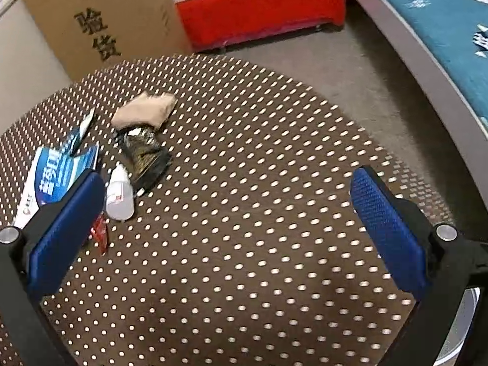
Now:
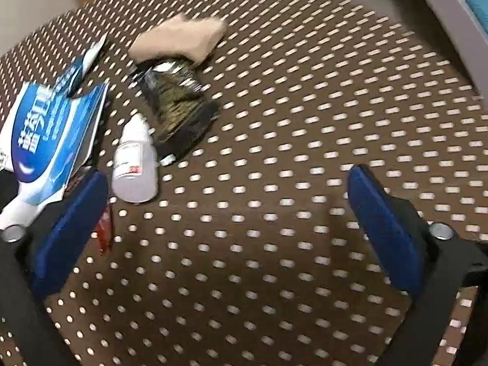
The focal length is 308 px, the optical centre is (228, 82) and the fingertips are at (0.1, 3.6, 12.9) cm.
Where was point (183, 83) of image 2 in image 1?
[148, 142]
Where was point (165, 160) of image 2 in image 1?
[138, 192]
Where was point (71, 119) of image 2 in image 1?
[74, 171]
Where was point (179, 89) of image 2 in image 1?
[145, 146]
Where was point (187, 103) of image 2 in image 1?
[150, 155]
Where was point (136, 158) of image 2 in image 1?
[120, 190]
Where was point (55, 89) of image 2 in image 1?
[61, 150]
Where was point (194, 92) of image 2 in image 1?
[155, 148]
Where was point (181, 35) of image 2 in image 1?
[145, 109]
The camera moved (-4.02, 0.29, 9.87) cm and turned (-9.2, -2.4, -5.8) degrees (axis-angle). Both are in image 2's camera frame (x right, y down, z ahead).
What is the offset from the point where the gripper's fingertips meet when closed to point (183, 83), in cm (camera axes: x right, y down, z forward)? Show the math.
In image 1: (148, 142)
Lens distortion: too large to triangulate
Depth by eye ≈ 19.6 cm
Right of the camera = (x - centre x) * depth / focal length = (183 - 228) * 19.6 / 308 = -2.9 cm
Down from the camera = (y - centre y) * depth / focal length = (83 - 82) * 19.6 / 308 = 0.1 cm
Offset = (right, down, depth) - fingertips = (-2.9, 0.1, 19.6) - (0.1, 3.6, 12.9) = (-3.0, -3.5, 6.7) cm
Between the fingers? no
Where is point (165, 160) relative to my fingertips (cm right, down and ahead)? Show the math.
In image 1: (138, 192)
Lens distortion: too large to triangulate
Depth by eye ≈ 17.6 cm
Right of the camera ≈ -3.7 cm
Down from the camera ≈ 4.6 cm
Offset = (right, down, depth) - fingertips = (-3.7, 4.6, 17.6) - (0.1, 3.6, 12.9) = (-3.8, 1.0, 4.7) cm
Between the fingers? no
